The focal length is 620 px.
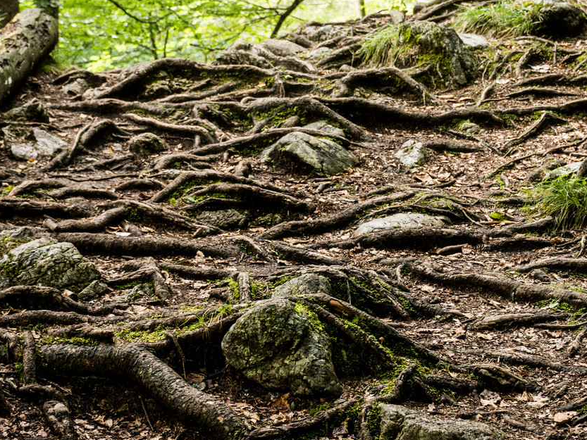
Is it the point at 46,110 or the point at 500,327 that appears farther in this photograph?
the point at 46,110

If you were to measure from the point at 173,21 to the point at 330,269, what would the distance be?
12.2 metres

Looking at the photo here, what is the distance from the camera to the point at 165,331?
431cm

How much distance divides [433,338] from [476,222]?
225cm

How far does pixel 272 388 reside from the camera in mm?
4029

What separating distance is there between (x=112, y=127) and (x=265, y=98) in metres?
2.17

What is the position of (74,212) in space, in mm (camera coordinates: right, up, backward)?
(-2164, 96, -6707)

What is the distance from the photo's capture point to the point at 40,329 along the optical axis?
175 inches

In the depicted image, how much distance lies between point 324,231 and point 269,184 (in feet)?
3.60

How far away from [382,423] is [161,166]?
17.0 ft

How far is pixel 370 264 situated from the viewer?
19.0 ft

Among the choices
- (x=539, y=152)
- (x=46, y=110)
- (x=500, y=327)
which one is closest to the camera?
(x=500, y=327)

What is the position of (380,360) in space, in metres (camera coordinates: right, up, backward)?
(0.59, -0.93, -4.16)

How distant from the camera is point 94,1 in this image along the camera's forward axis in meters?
15.9

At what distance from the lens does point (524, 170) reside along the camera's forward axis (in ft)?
24.8

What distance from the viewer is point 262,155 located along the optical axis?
8.13 metres

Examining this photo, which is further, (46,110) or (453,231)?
(46,110)

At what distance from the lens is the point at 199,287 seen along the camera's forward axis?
17.4ft

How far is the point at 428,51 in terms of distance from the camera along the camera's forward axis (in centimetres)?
1022

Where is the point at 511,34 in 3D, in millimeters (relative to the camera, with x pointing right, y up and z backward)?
(4020, 3450, -10825)

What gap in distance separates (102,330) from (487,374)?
2.53m

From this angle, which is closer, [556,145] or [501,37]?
[556,145]

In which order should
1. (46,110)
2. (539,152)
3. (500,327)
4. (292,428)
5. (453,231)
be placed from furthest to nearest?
(46,110), (539,152), (453,231), (500,327), (292,428)
